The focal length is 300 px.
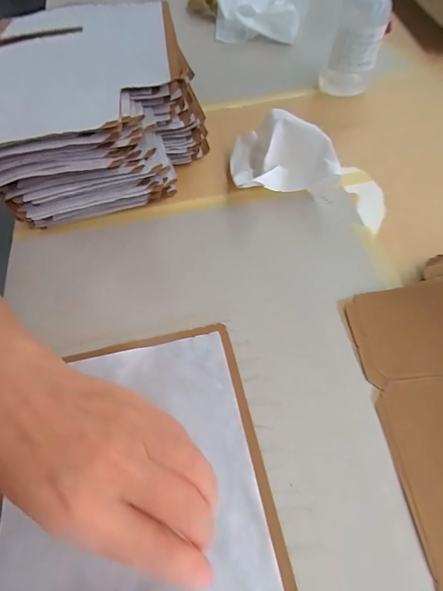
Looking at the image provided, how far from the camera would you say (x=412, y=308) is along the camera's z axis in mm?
260

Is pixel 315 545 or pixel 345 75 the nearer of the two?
pixel 315 545

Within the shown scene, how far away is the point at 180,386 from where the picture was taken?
9.62 inches

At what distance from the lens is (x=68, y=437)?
0.149m

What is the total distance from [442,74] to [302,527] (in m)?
0.538

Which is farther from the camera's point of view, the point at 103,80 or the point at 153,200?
the point at 103,80

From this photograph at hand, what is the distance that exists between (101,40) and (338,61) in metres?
0.285

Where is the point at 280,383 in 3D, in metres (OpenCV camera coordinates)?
(0.049, 0.073, 0.248)

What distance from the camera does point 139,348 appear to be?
0.844 ft

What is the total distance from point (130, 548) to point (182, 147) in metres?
0.338

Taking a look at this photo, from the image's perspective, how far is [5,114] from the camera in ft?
1.894

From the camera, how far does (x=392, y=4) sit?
1.118 feet

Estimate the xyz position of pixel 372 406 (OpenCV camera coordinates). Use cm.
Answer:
(11.8, 8.7, 23.4)

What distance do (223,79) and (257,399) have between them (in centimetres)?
62.5

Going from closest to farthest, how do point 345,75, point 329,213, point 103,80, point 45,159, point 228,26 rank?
point 45,159 → point 329,213 → point 345,75 → point 103,80 → point 228,26

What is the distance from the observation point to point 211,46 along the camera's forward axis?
0.494 metres

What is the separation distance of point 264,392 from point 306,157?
0.236m

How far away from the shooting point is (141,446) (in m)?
0.158

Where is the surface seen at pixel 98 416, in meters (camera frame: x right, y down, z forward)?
(-0.067, 0.066, 0.163)

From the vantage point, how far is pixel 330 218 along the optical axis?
31.7 cm

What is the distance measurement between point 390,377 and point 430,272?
10.2cm

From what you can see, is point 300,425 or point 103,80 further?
point 103,80

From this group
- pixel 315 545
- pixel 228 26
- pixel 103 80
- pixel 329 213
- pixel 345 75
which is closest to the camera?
pixel 315 545
